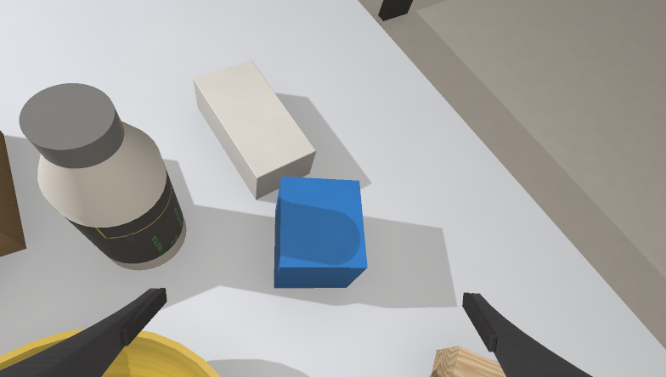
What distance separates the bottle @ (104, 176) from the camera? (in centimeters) 15.0 cm
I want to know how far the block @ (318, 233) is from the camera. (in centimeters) 21.3 cm
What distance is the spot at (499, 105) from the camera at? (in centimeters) 147.0 cm
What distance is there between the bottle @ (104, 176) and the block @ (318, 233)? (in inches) 4.3 in
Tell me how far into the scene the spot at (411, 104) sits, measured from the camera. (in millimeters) 343 mm
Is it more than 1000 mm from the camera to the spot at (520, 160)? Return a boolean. true
